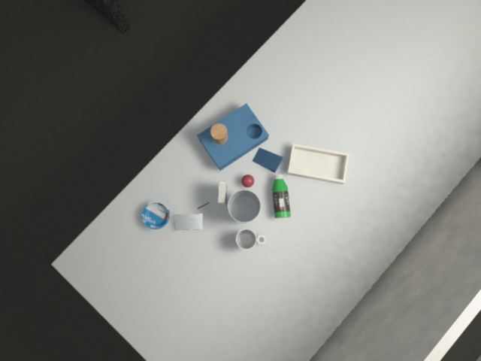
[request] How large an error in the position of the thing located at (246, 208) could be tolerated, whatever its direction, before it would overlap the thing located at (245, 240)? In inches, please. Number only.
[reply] 0.7
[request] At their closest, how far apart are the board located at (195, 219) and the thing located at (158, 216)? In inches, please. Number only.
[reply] 0.6
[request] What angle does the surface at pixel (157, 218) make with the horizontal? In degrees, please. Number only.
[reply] 0
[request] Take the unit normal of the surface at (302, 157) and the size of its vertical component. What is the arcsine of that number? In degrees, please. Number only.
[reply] 90
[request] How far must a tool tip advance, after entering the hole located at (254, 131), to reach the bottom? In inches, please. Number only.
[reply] 1.3
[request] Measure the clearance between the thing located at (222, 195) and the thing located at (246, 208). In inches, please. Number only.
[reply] 0.4
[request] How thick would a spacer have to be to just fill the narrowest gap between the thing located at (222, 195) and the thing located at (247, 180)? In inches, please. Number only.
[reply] 1.7
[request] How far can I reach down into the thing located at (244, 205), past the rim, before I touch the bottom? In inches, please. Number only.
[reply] 4.3
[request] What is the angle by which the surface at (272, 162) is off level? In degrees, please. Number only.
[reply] 21
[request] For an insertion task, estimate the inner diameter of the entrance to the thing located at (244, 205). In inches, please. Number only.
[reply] 3.5
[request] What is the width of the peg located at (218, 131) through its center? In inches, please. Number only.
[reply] 1.8
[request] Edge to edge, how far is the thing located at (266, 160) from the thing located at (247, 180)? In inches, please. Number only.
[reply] 1.8
